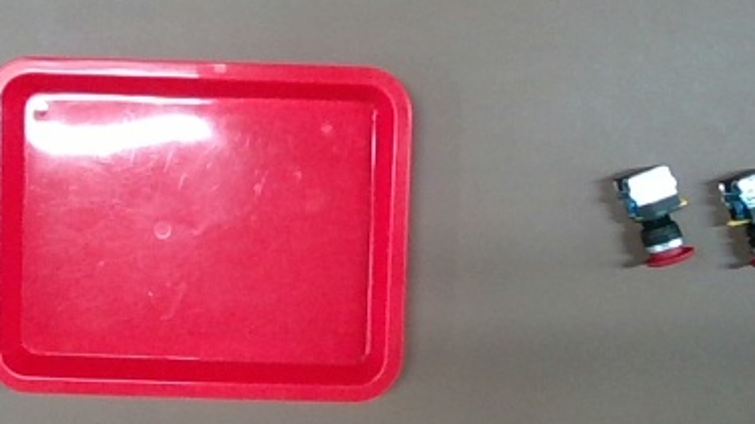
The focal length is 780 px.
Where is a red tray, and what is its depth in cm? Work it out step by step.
Pixel: (197, 222)
Opposite edges: (190, 395), (199, 64)
Apparent size = √((199 - 190)² + (395 - 64)²) = 331 px
Real size ≈ 26.2 cm
Distance = focal length × real size / apparent size = 780 × 26.2 / 331 = 61.7 cm
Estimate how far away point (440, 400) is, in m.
0.65
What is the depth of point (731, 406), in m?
0.66
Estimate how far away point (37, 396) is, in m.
0.65
